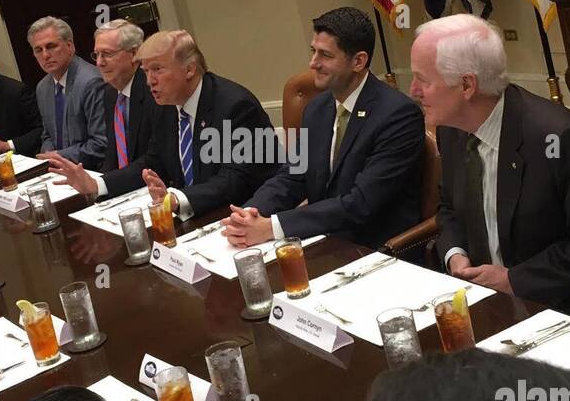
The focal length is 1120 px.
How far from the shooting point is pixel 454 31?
3.04 metres

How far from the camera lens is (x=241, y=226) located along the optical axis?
3.19 m

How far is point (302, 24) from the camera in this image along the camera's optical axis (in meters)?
7.85

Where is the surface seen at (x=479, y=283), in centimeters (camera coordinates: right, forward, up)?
(53, 305, -23)

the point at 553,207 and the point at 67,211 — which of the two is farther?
the point at 67,211

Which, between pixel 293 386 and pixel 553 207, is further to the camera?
pixel 553 207

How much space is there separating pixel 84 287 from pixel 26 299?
53 centimetres

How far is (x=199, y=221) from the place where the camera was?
11.8 ft

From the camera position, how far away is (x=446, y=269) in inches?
131

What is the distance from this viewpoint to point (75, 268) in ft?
10.8

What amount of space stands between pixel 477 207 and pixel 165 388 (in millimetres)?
1402

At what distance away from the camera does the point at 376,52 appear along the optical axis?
796 cm

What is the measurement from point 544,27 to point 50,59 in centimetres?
267

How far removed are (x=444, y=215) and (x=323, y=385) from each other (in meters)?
1.26

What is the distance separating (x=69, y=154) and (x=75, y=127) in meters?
0.22

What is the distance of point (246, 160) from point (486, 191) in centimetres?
119

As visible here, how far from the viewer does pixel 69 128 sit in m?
5.58

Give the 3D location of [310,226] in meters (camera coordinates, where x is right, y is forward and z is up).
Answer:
(0.08, 3.47, -0.08)

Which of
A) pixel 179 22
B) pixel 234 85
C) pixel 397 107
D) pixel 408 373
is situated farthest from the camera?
pixel 179 22

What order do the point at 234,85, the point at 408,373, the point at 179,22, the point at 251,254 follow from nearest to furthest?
1. the point at 408,373
2. the point at 251,254
3. the point at 234,85
4. the point at 179,22

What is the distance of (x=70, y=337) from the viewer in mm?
2701

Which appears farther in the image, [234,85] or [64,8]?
[64,8]

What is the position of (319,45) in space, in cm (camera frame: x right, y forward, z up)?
(11, 367, 51)
